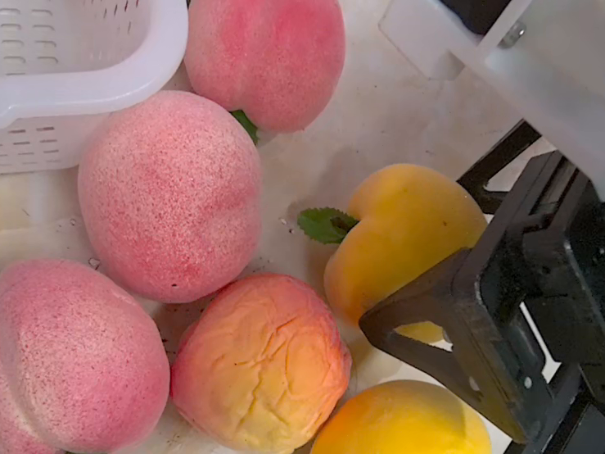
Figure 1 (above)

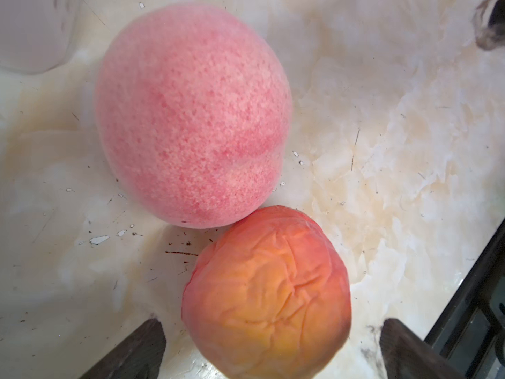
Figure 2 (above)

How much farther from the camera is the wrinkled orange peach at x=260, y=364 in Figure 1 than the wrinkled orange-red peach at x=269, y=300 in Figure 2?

4.9 in

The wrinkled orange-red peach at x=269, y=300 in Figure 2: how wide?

2.5 in

